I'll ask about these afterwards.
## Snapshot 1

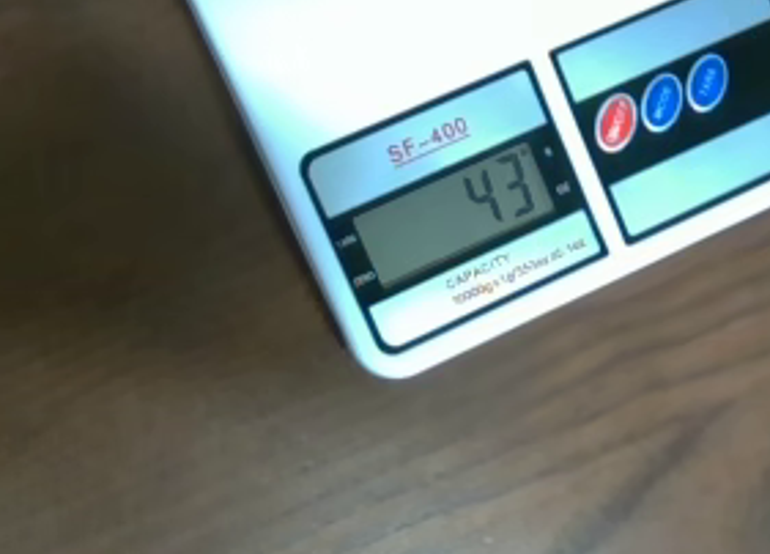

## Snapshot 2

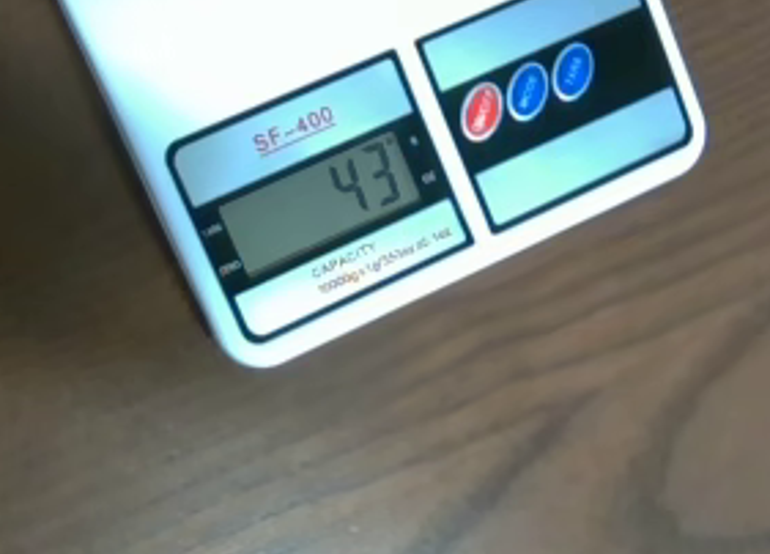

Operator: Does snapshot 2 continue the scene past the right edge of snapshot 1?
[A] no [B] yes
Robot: B
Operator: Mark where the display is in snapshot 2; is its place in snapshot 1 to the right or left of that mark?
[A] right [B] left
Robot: A
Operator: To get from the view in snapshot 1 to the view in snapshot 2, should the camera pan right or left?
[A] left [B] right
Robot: B
